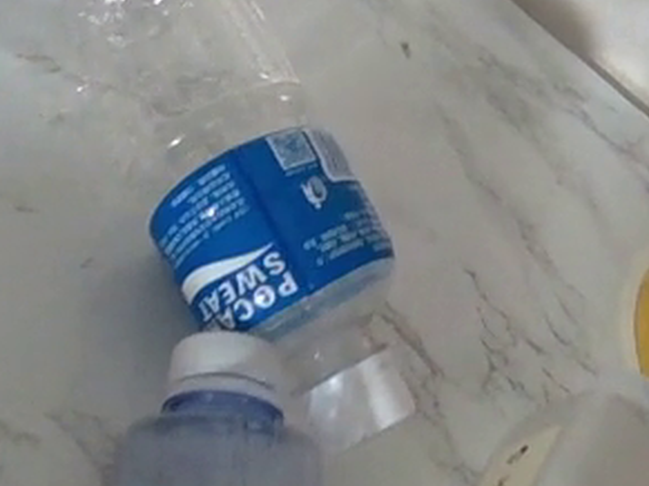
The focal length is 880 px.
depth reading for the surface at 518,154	41.7 cm
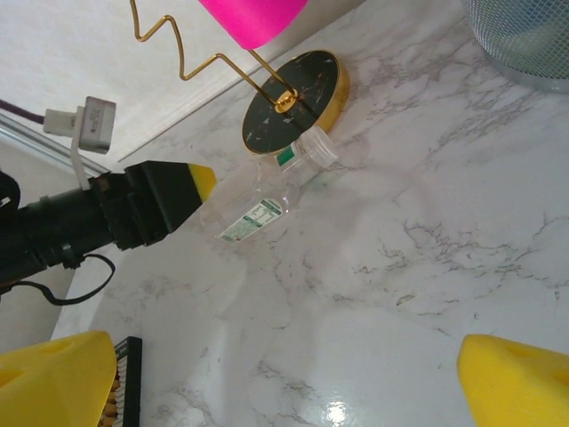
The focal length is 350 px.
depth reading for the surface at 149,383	41.0 cm
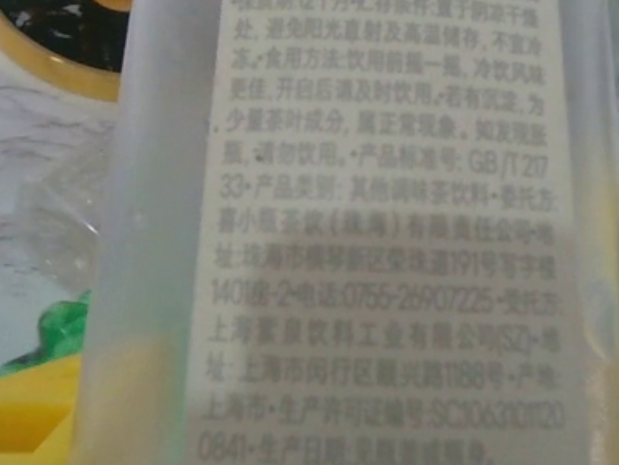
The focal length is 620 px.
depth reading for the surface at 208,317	5.4 cm
